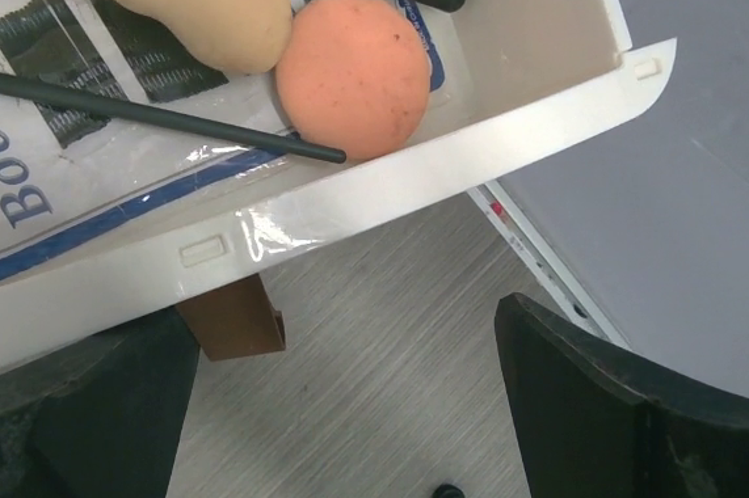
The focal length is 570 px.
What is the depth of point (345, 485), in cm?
34.3
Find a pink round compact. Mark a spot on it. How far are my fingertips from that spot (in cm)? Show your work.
Where the fingertips would meet: pixel (346, 305), depth ~ 14.9 cm
Pink round compact: pixel (354, 66), depth ~ 18.0 cm
Ahead = object depth - fingertip depth = 18.0 - 14.9 = 3.1 cm
Right of the fingertips ~ 0.2 cm
Down from the fingertips ~ -7.2 cm
Distance = sqrt(ahead**2 + right**2 + down**2) = sqrt(3.1**2 + 0.2**2 + (-7.2)**2) = 7.8 cm
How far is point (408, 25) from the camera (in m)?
0.189
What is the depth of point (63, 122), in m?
0.168
